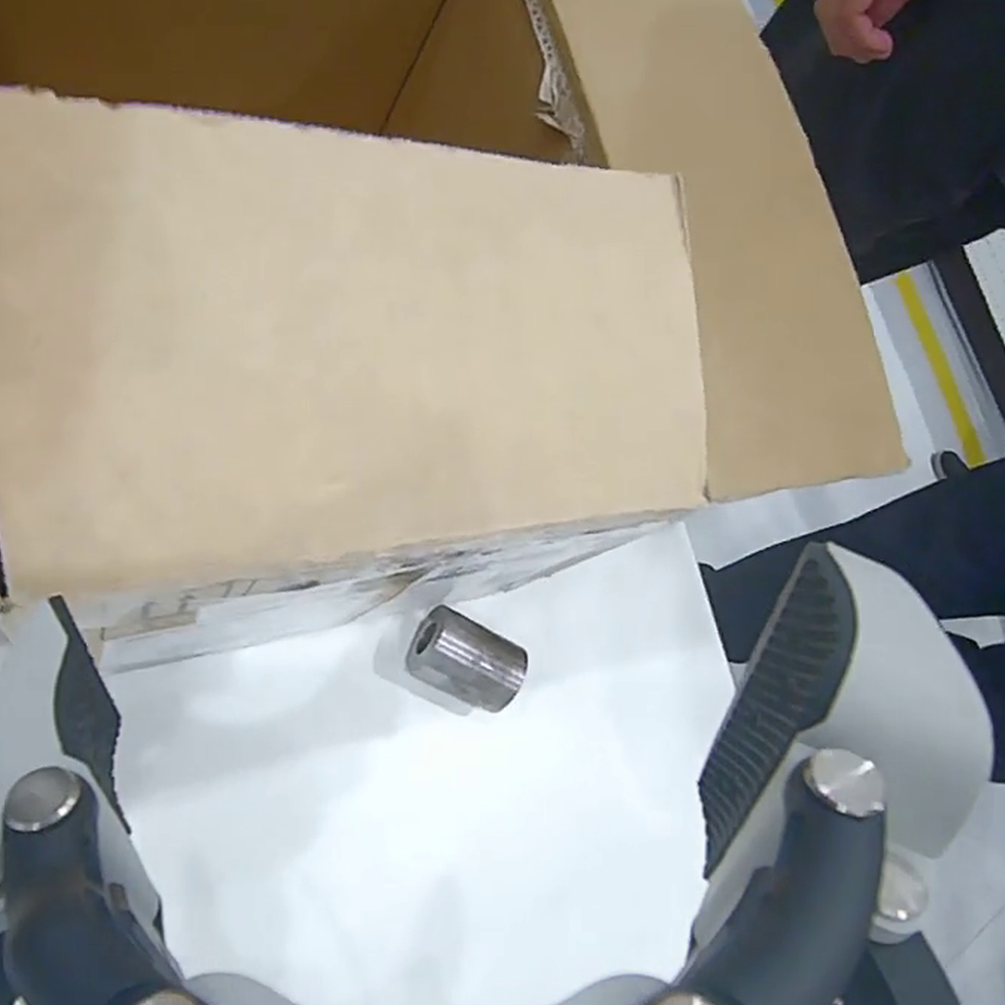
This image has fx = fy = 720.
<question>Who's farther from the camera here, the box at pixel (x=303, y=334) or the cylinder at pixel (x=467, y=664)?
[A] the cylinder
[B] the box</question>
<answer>A</answer>
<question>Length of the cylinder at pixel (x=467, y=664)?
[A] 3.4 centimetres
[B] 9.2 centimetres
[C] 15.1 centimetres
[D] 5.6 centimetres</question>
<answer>D</answer>
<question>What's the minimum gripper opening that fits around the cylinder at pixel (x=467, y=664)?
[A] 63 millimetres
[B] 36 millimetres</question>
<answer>B</answer>
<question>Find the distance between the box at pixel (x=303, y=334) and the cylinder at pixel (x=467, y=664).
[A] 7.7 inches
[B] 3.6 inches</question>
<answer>A</answer>
